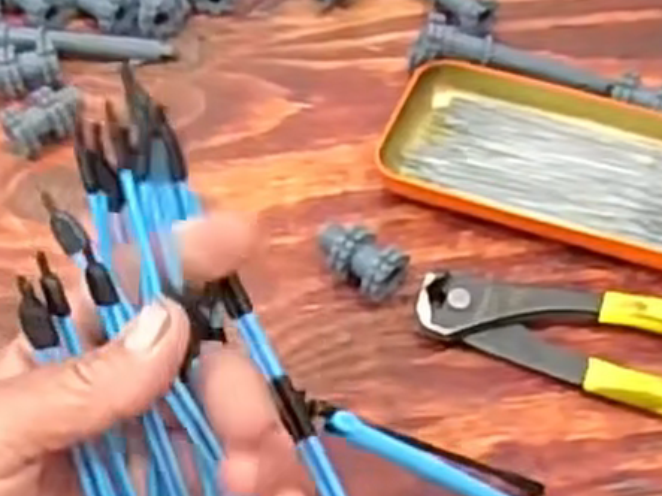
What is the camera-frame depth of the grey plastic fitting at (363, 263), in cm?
46.2
